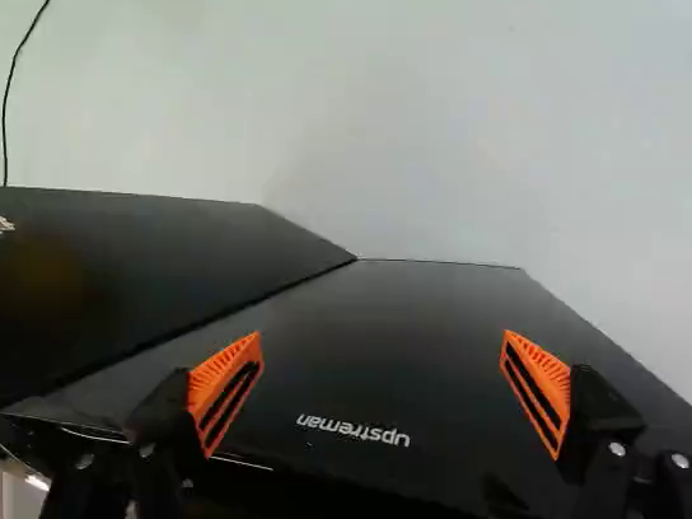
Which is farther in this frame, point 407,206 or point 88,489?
point 407,206

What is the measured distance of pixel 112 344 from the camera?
0.959 feet

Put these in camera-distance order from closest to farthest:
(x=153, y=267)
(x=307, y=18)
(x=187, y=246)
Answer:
1. (x=153, y=267)
2. (x=187, y=246)
3. (x=307, y=18)

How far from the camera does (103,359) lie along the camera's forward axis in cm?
27.1

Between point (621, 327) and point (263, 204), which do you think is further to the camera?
point (263, 204)

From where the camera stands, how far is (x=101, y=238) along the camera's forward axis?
45.0cm

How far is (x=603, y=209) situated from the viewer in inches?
27.72

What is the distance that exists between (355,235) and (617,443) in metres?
0.86

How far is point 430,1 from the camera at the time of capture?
789mm

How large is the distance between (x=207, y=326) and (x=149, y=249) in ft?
0.62

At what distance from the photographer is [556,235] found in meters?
0.75

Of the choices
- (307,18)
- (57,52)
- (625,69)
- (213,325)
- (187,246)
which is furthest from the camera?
(57,52)

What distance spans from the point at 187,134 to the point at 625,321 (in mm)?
1446

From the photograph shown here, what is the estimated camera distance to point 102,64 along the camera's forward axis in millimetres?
1199

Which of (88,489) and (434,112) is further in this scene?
(434,112)

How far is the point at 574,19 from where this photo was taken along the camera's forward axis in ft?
2.24

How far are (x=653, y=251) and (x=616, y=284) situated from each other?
0.12m

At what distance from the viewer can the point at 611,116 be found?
2.224 ft

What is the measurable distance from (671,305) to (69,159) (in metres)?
2.09

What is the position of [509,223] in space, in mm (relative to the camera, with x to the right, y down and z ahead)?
(445, -98, 786)

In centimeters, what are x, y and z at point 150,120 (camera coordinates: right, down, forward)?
(-67.5, -48.4, 115.4)

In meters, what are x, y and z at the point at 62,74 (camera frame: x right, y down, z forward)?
(-1.078, -0.707, 1.276)

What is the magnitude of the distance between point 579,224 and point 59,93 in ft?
6.20
